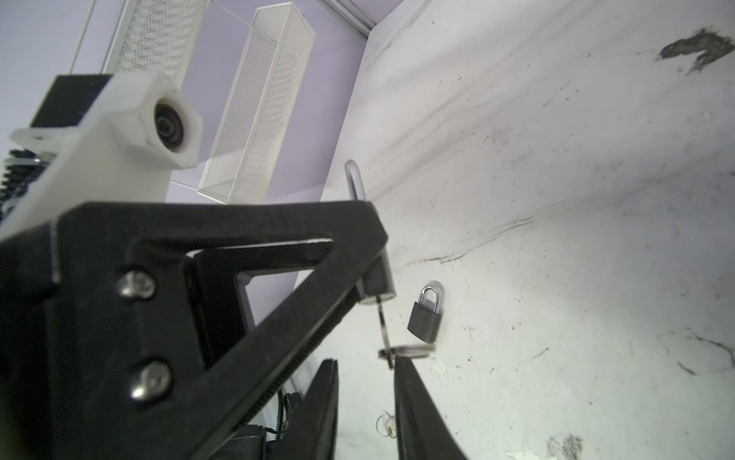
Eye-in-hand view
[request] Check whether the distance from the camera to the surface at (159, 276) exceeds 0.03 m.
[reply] Yes.
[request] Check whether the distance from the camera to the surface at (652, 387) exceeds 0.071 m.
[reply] Yes.
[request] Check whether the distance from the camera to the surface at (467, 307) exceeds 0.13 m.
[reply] Yes.
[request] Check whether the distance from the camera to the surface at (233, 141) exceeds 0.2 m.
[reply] Yes.
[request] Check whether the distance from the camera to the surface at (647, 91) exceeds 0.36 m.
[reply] No.
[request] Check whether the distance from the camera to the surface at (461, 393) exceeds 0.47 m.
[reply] No.
